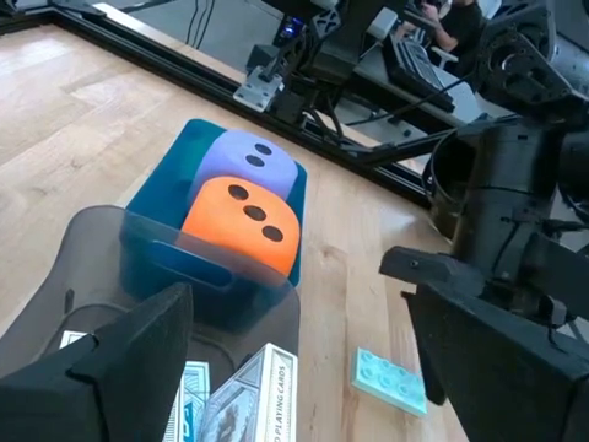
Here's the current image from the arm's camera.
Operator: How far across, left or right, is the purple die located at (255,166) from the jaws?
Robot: Left 1.8 cm
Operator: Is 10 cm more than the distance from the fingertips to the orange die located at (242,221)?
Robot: No
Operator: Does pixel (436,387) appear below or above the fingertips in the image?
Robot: Below
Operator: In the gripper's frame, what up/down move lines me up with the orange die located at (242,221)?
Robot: Down 3.5 cm
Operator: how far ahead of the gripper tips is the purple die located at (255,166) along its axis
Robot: 23.4 cm
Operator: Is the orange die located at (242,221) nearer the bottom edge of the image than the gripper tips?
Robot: No
